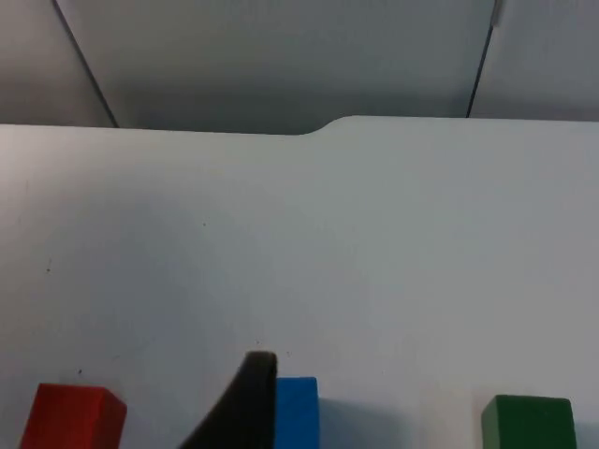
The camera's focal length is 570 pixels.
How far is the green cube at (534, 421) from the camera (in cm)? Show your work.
True size ≈ 6.3 cm
Opposite edges: (481, 421), (573, 421)
Apparent size = 573 - 481 = 92 px
Depth = focal length × true size / apparent size = 570 × 6.3 / 92 = 39.0 cm
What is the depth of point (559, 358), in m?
0.447
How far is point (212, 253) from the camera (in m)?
0.519
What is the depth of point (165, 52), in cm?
58.5
